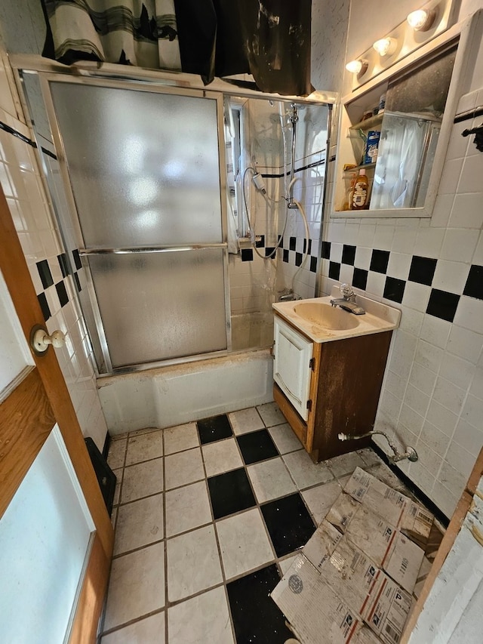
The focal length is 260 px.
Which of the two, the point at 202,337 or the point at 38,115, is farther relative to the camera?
the point at 202,337

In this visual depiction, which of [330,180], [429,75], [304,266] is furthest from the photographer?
[304,266]

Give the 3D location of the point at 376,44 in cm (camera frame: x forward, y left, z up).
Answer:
(110, -58, 119)

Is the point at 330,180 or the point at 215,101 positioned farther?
the point at 330,180

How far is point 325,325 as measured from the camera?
1541 millimetres

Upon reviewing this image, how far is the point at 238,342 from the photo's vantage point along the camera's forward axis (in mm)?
1842

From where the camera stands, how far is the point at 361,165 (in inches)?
54.6

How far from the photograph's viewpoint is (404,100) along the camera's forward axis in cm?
113

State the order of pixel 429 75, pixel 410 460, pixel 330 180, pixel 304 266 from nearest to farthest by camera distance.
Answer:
pixel 429 75 → pixel 410 460 → pixel 330 180 → pixel 304 266

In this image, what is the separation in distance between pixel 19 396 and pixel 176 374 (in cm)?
98

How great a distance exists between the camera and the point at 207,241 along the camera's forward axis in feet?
4.82

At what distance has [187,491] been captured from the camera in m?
1.30

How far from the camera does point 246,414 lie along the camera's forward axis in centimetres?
177

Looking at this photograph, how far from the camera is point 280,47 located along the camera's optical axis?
1281mm

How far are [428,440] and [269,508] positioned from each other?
2.58 feet

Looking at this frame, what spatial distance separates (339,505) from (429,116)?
173 centimetres

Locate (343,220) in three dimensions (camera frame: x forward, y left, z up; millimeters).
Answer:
(1498, -597, 594)

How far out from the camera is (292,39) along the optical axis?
4.23 feet

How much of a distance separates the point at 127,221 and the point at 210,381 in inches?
40.7

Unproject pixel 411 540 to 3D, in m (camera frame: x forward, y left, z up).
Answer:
(1.07, -0.71, -0.91)

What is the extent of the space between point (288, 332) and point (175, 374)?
739 mm

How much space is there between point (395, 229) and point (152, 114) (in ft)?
4.10
